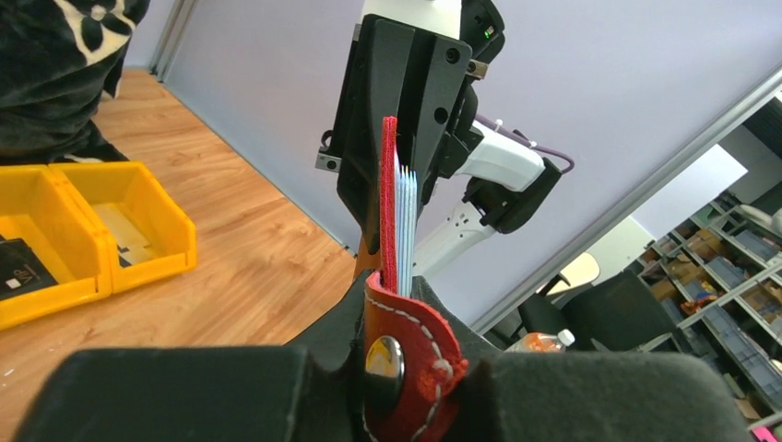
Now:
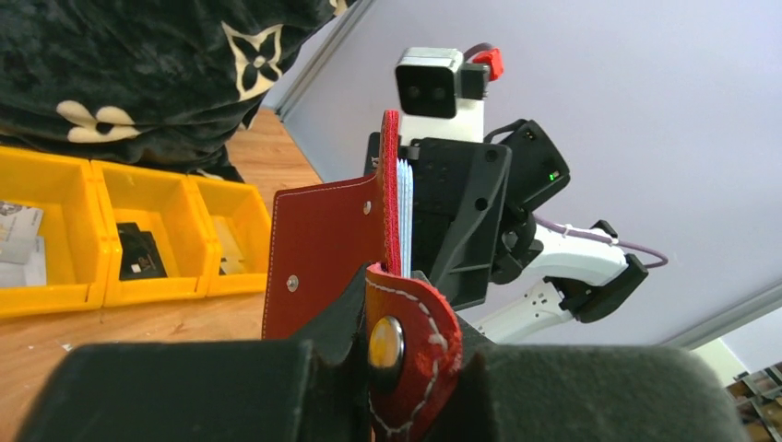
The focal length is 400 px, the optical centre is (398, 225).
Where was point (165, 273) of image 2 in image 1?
[54, 281]
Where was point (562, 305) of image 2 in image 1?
[483, 221]
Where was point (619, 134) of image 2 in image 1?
[515, 41]
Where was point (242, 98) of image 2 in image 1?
[91, 61]
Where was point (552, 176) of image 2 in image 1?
moved
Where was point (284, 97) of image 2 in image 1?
[156, 52]
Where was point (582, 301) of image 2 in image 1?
[500, 213]
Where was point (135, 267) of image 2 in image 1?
[12, 282]
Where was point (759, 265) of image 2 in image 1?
[650, 148]
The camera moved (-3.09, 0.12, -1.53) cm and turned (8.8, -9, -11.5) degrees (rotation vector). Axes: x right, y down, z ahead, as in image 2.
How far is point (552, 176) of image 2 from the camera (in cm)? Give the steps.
Match in image 1: it moved, so can't triangulate
Estimated depth ≈ 32.0 cm
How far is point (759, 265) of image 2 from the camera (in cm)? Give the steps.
Match in image 1: (650, 148)
Lens distortion: small
With the camera's turn undone = (650, 148) rotated by (-8.8, 9, 11.5) degrees = (751, 269)
Disparity in x = 751 - 759 = -8 px, too small to triangulate
Estimated depth ≈ 68.9 cm
